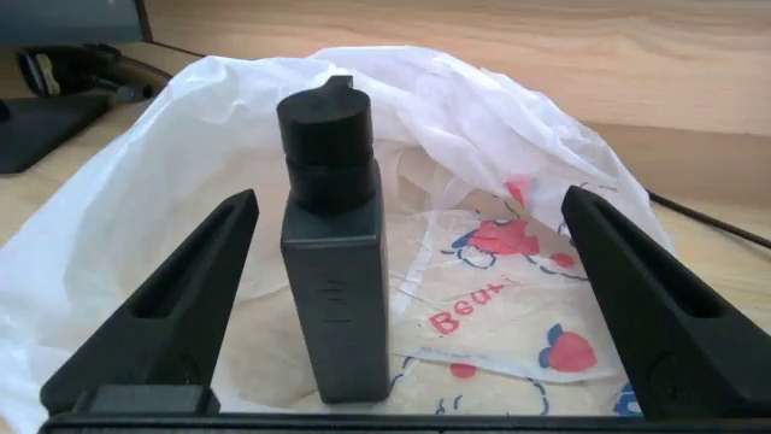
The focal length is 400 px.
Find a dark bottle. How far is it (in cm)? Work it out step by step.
Location: (333, 230)
Edges: (281, 243), (384, 236)
Apparent span = √((384 − 281)² + (243 − 236)²) = 103 px
Physical span ≈ 3.4 cm
Distance from the camera = focal length × physical span ÷ apparent span = 400 × 3.4 ÷ 103 = 13.2 cm
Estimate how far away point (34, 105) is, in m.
0.484
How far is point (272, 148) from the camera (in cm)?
21.6
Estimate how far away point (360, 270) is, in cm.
13.1
